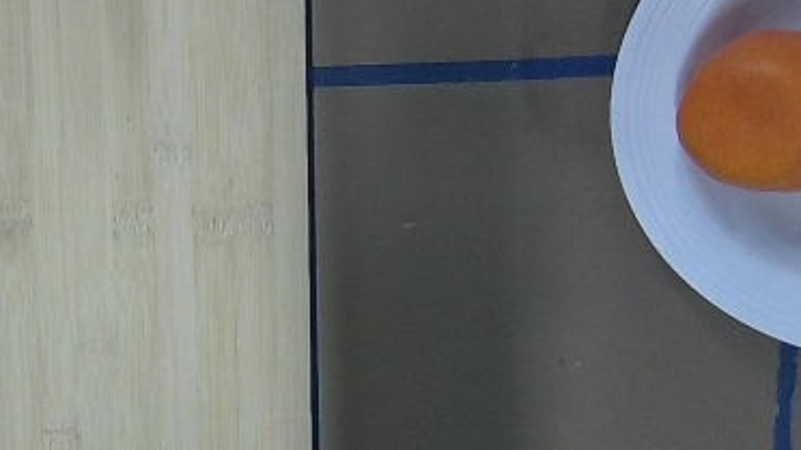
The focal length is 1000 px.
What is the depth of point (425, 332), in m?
0.497
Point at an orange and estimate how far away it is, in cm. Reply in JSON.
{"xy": [774, 108], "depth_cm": 43.5}
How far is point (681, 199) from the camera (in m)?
0.472
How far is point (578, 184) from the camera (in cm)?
48.7
